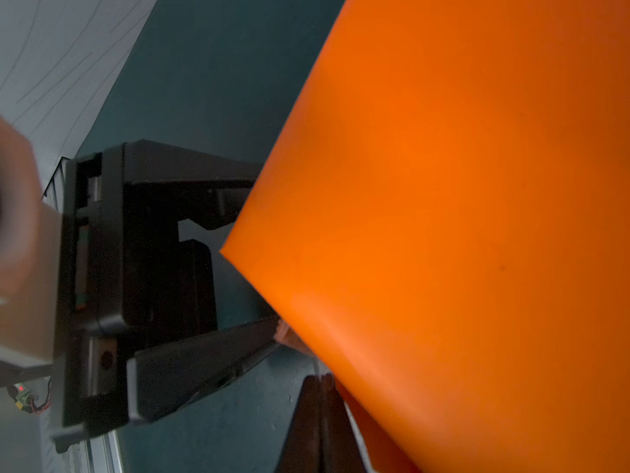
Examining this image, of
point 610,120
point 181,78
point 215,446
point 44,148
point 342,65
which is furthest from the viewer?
point 44,148

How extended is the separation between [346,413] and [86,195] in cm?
13.1

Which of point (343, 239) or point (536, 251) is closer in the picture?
point (536, 251)

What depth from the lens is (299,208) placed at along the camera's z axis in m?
0.089

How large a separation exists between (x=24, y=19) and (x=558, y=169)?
59.4 centimetres

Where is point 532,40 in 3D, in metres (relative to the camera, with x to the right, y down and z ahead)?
(0.047, -0.040, 0.062)

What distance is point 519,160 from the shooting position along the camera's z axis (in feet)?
0.196

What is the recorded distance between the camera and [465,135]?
66 millimetres

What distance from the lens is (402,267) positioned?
0.227 ft

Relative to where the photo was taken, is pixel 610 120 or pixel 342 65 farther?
pixel 342 65

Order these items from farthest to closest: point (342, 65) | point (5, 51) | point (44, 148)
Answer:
point (44, 148)
point (5, 51)
point (342, 65)

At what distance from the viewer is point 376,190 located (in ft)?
0.248

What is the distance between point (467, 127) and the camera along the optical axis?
0.218ft

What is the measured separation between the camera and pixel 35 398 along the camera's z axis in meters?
0.313

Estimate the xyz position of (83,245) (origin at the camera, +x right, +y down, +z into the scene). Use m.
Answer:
(-0.089, 0.003, 0.113)

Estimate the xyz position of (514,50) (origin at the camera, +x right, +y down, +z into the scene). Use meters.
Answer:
(0.045, -0.039, 0.063)

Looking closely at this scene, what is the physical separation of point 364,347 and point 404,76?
0.067 meters

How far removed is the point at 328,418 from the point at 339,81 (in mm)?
89

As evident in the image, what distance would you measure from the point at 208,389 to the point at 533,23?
147 millimetres

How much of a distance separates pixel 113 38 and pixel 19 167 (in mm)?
518

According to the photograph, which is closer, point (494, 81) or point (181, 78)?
point (494, 81)

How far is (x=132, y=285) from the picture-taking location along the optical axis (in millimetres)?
108

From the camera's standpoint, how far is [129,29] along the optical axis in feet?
1.429
